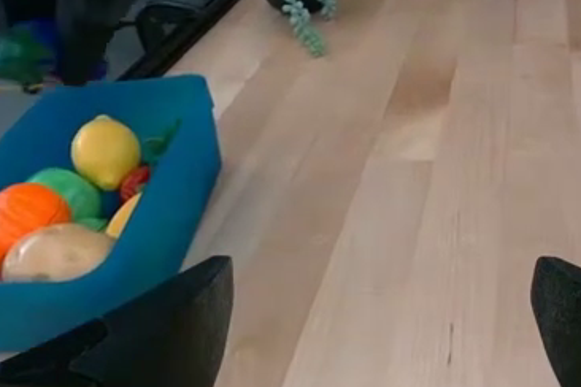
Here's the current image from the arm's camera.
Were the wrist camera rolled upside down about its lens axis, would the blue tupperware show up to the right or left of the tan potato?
Left
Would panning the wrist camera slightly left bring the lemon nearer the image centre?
Yes
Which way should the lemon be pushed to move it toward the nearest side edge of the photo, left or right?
Left
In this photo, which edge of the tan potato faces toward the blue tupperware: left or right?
Right
